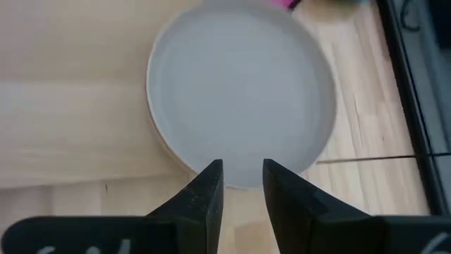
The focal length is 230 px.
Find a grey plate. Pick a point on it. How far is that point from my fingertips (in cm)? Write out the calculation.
Where the fingertips would meet: pixel (247, 167), depth ≈ 10.9 cm
Grey plate: pixel (239, 92), depth ≈ 23.1 cm
Ahead = object depth - fingertip depth = 23.1 - 10.9 = 12.2 cm
Right of the fingertips ≈ 0.5 cm
Down from the fingertips ≈ -5.5 cm
Straight-line distance = √(ahead² + right² + down²) = √(12.2² + 0.5² + (-5.5)²) = 13.4 cm
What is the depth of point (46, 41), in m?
0.20
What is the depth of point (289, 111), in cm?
24.2
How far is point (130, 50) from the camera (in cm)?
22.1
